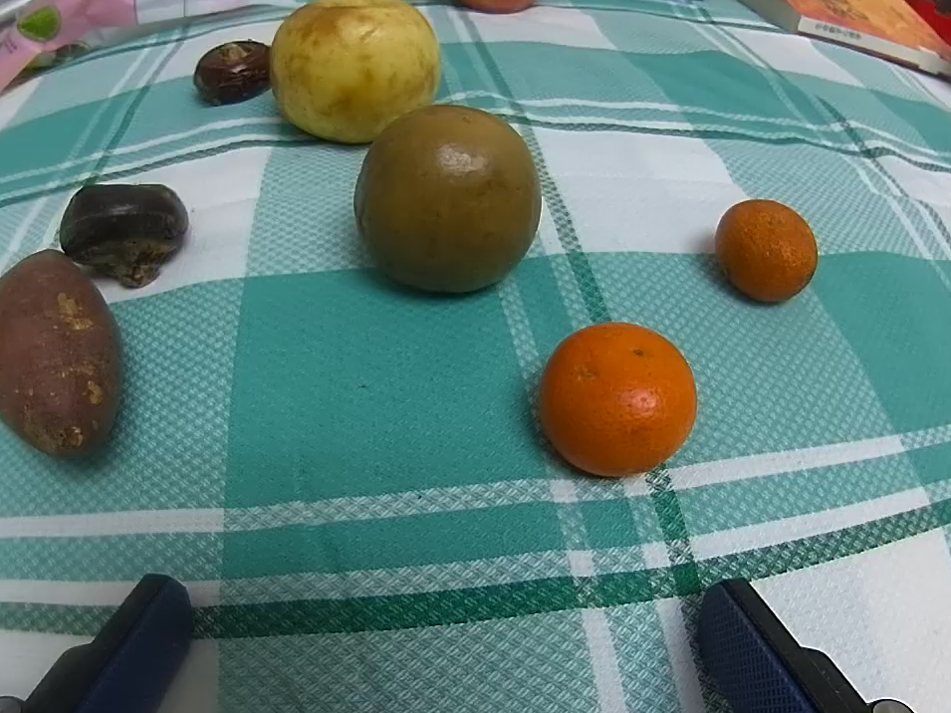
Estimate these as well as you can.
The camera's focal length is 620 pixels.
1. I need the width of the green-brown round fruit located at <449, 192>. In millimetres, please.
45 mm.
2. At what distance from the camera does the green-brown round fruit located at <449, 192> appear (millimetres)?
133 mm.
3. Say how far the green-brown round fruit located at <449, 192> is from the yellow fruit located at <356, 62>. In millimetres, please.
83 mm.
